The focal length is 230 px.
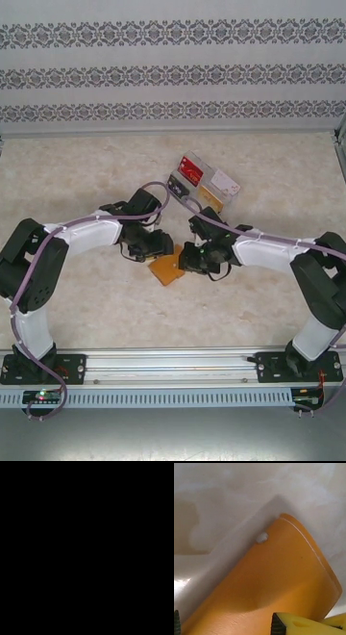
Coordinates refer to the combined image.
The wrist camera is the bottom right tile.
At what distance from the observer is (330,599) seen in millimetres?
140

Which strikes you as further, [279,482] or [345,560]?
[345,560]

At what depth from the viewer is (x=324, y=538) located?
0.468 ft

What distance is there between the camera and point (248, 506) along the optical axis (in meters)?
0.103

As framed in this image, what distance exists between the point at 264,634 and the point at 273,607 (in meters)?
0.015

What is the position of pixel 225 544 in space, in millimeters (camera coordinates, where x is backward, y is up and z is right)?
(-103, 2, -16)

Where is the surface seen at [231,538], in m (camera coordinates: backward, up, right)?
(-0.104, 0.005, -0.013)

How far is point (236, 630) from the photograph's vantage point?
10.6 cm

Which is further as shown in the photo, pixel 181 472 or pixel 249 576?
pixel 249 576

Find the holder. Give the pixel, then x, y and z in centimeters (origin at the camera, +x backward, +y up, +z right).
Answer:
(273, 579), at (-10.8, -1.4, 0.6)

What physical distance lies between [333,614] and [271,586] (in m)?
0.094

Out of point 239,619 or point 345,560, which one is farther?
point 345,560

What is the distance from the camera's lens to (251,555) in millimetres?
105

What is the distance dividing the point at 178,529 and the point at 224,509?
0.072 ft

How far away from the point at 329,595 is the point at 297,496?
60mm

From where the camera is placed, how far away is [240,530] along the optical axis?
105mm

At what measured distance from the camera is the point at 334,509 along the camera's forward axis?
138mm

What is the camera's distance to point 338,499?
0.137 meters
